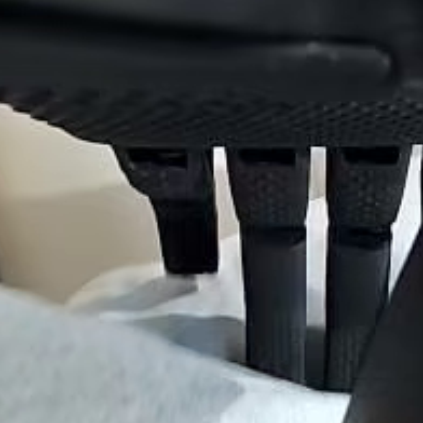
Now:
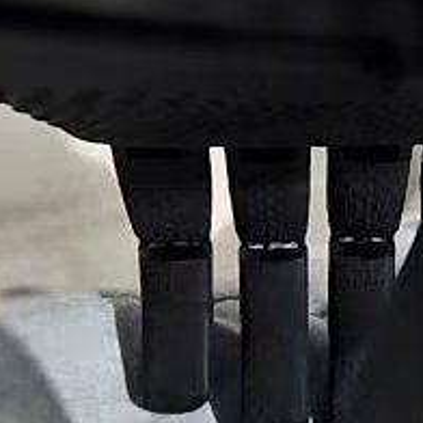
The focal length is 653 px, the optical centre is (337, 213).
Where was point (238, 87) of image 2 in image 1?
on the gripper
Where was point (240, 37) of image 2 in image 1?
on the gripper
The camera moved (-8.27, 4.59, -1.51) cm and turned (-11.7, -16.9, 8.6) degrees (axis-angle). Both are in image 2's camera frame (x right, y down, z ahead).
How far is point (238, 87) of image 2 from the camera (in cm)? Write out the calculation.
Match in image 1: it moves with the camera, so can't triangulate
Depth ≈ 7.2 cm
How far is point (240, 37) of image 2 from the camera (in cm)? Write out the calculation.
Match in image 1: it moves with the camera, so can't triangulate
Depth ≈ 6.3 cm
